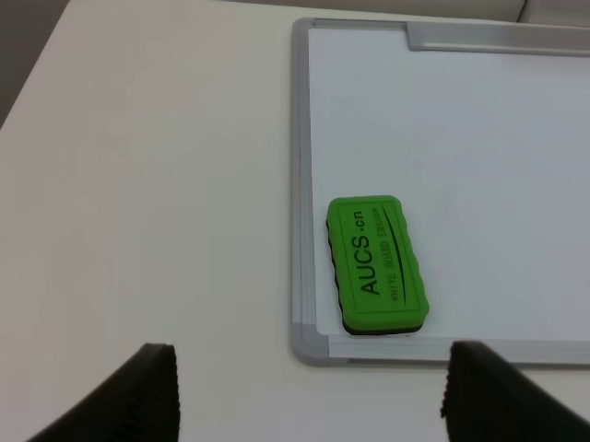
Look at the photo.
The real-world width of the green eraser is close to 2.2 inches.
The estimated depth of the green eraser from the camera is 14.5 inches.
